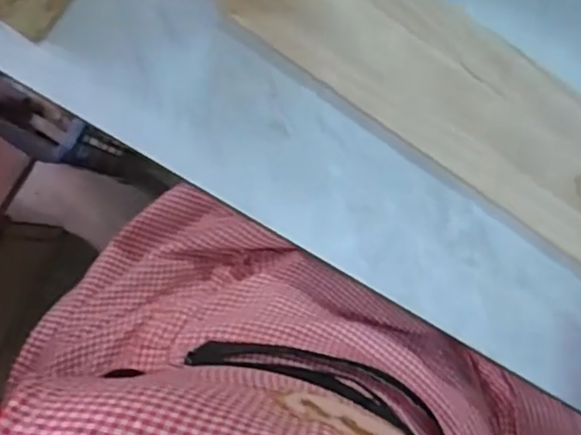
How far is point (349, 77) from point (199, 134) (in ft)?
0.330

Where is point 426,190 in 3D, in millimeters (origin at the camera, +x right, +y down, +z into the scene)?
(87, -17, 380)

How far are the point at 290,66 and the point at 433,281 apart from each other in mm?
164

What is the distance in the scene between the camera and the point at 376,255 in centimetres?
38.3

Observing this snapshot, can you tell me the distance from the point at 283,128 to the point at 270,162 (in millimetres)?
23

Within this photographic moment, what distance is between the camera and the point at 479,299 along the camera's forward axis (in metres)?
0.376

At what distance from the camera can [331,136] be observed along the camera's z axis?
1.262 ft

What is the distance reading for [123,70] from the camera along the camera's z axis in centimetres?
39.9

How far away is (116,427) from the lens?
0.623 feet

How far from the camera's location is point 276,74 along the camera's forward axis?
1.296ft

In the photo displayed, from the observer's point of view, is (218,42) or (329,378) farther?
(218,42)

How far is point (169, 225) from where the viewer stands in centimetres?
47.1

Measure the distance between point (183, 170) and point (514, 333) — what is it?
0.230 m

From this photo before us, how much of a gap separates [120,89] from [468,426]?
0.311 metres

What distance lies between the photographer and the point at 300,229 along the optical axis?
1.265ft

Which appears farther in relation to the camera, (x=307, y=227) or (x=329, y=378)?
(x=307, y=227)

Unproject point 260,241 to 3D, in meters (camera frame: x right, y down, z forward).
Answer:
(-0.020, 0.019, 0.466)

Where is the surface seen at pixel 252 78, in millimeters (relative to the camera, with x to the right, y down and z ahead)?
(-22, -88, 396)

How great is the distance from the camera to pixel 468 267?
37.8cm

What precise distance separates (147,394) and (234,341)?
0.162 metres
